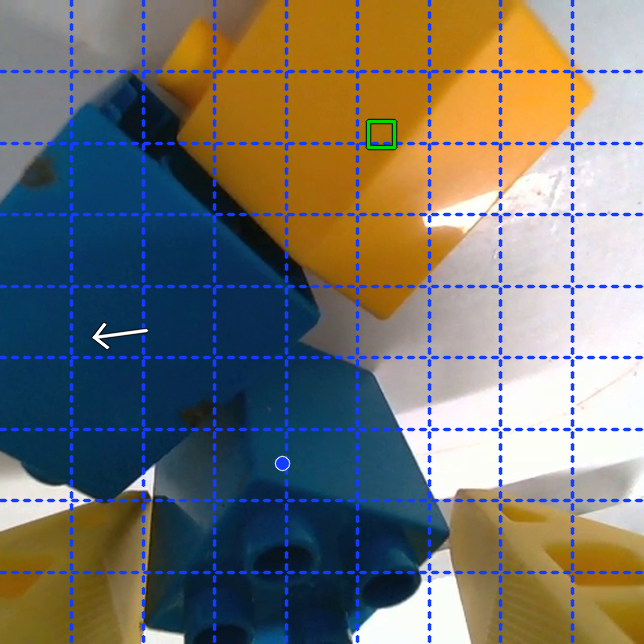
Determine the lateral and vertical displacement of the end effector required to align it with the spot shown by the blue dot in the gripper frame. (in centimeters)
Left 0.3 cm, up 2.9 cm.

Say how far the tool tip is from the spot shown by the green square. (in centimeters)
6.9 cm.

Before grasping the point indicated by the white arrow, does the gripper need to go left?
Yes.

